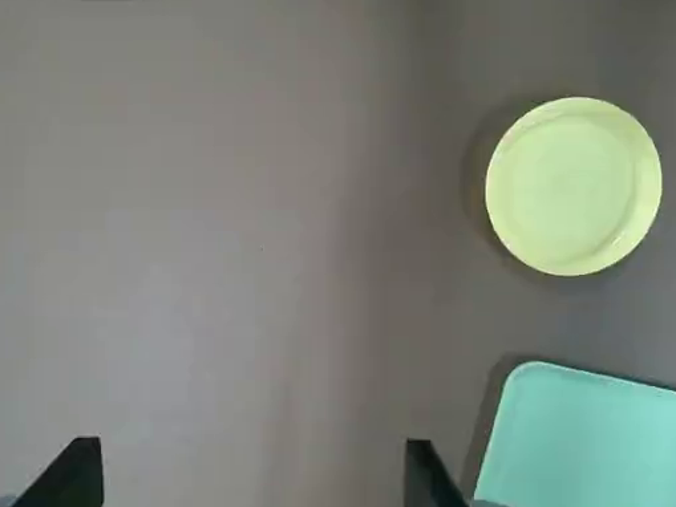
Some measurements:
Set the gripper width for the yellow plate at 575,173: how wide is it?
0.18 meters
